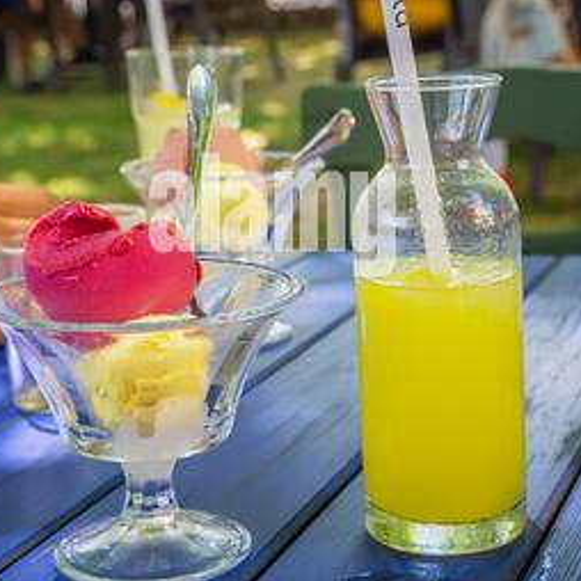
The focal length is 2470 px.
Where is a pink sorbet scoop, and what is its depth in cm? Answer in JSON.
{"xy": [106, 266], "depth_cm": 84.8}
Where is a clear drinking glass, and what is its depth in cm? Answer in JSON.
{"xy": [440, 335], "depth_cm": 87.2}
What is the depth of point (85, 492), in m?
0.961
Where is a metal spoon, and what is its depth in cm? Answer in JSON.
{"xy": [197, 145], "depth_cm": 90.2}
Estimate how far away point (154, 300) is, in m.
0.861
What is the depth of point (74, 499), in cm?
95.4
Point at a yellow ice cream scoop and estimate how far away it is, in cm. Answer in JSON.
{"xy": [147, 378], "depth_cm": 84.5}
